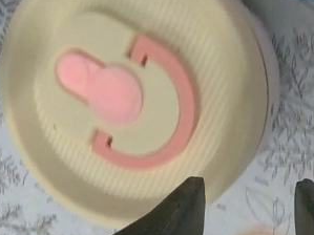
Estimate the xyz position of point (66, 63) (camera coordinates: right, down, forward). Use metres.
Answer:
(-0.036, -0.022, 0.200)

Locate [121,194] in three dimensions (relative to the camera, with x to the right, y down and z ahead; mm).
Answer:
(-14, 33, 202)

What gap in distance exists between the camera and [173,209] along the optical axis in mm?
112

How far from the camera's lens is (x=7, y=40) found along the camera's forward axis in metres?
0.213

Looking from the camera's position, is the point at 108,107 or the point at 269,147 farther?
the point at 269,147

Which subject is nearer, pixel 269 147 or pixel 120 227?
pixel 120 227

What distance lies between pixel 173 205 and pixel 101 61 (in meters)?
0.095

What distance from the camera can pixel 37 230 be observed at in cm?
31.1

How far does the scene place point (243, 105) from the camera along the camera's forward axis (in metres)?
0.177

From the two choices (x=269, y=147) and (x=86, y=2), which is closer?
(x=86, y=2)

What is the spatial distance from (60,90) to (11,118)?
3.0 cm

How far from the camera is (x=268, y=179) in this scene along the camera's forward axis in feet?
0.773

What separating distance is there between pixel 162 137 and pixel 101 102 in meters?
0.030

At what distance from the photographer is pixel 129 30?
0.186m

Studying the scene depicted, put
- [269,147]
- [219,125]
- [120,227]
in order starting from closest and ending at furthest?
1. [219,125]
2. [120,227]
3. [269,147]

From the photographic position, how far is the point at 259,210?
0.241 metres

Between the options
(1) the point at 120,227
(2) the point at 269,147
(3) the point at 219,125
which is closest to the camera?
(3) the point at 219,125

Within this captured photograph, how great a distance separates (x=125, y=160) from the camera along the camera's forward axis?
0.195 m

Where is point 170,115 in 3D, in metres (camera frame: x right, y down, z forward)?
(0.006, -0.001, 0.184)

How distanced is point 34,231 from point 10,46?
14.5 centimetres

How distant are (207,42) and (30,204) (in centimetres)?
18.6

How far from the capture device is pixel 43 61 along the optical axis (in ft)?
0.679
